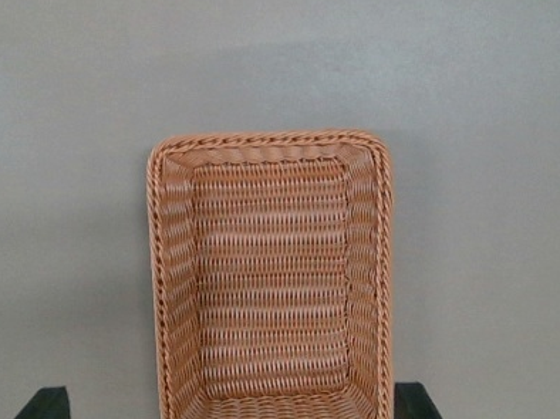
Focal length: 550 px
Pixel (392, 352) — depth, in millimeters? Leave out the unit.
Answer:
636
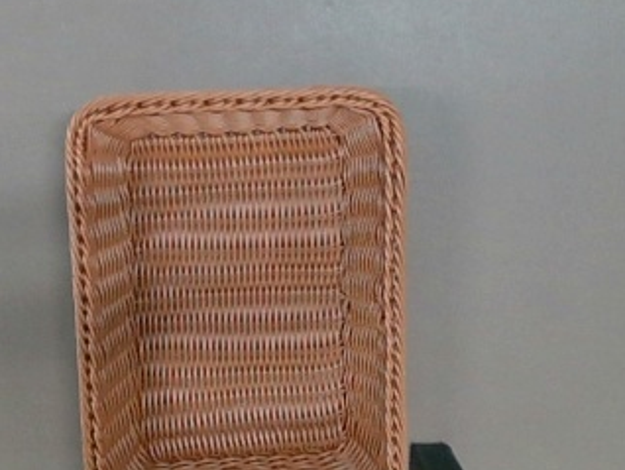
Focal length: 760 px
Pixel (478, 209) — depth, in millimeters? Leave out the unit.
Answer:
623
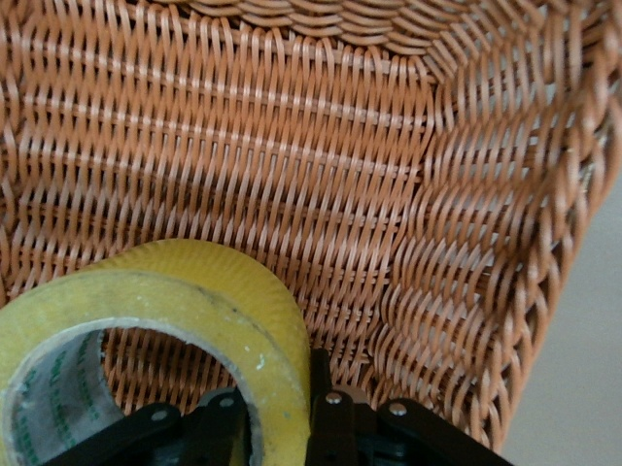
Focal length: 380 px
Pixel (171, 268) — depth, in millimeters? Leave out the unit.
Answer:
107
